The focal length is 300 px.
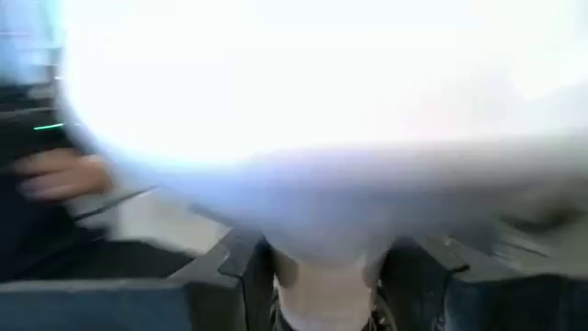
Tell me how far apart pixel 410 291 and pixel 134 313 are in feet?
0.21

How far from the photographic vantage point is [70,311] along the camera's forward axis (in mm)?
35

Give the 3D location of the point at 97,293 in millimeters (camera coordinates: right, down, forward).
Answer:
(-23, 15, 34)

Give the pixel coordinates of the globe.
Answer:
(303, 101)

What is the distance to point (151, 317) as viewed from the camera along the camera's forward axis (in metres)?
0.04

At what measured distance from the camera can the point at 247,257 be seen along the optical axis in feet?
0.21

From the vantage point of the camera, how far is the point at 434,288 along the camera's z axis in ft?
0.21

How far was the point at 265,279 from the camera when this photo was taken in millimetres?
83

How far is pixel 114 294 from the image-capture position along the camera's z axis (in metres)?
0.03

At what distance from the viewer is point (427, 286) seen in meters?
0.07

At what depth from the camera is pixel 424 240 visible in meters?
0.07

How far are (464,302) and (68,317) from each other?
6.1cm

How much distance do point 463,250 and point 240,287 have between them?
0.05 m

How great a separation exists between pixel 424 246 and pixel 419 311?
0.050ft

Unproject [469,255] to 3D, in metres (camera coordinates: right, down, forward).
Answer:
(0.039, 0.020, 0.065)
